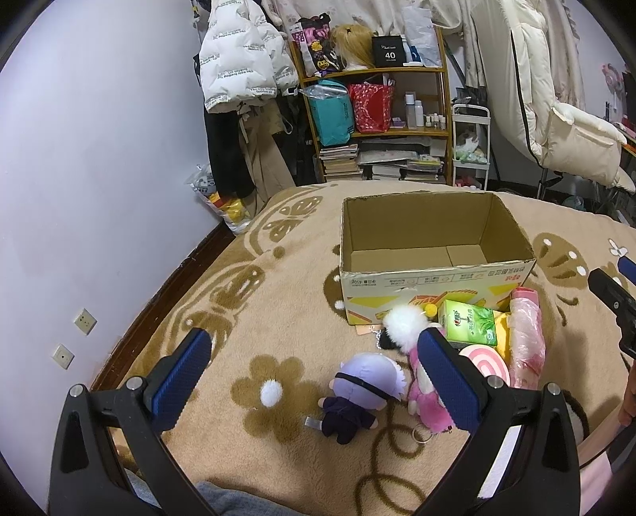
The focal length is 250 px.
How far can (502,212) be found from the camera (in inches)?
10.91

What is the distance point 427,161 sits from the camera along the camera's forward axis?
1079mm

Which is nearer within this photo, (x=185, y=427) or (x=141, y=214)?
(x=185, y=427)

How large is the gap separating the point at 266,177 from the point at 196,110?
572 mm

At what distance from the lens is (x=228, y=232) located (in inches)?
56.11

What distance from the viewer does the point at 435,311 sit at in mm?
261

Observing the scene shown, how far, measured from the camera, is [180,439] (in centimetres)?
22.3

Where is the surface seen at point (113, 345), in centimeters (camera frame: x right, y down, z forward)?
(-94.9, 40.9, 80.9)

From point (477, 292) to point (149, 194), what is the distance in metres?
1.24

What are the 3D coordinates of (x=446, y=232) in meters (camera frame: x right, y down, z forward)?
(0.216, -0.044, 0.361)

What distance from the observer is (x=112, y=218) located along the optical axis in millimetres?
784

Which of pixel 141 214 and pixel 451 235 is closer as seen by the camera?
pixel 451 235

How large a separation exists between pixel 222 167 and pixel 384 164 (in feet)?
2.63

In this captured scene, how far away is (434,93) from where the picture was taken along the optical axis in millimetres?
972

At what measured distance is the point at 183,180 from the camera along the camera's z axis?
108.3cm

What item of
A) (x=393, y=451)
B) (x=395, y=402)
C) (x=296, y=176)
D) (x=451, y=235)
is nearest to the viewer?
(x=393, y=451)

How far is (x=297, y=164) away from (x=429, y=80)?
887mm
